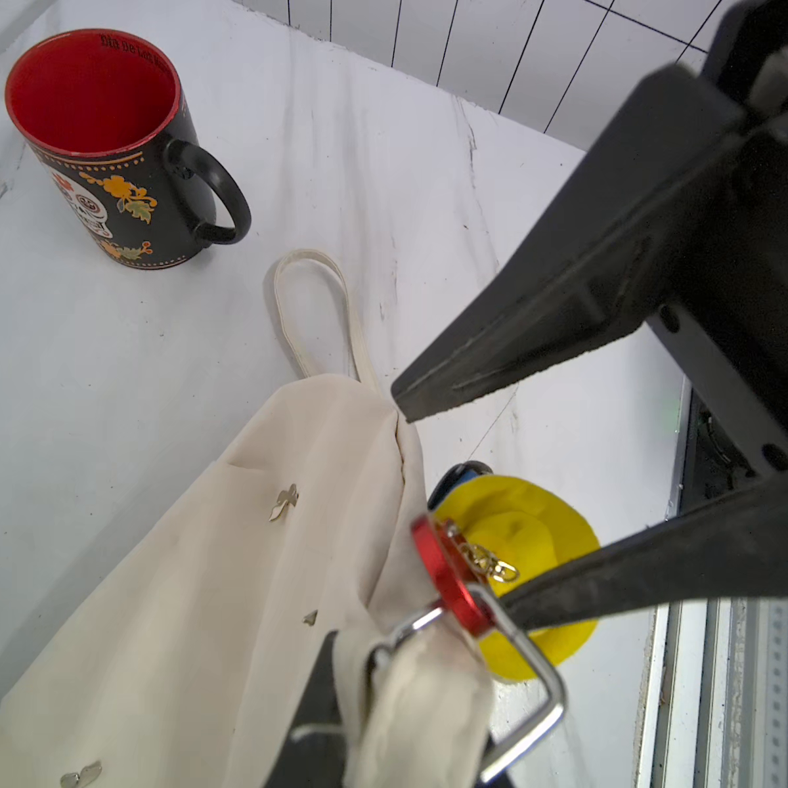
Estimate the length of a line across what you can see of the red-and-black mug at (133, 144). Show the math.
Real size ≈ 9.2 cm
Endpoints: (58, 185), (189, 114)
Size in pixels = √((189 − 58)² + (185 − 114)²) = 149 px
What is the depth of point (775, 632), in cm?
33.8
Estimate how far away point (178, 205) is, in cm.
31.3
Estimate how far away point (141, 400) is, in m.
0.32
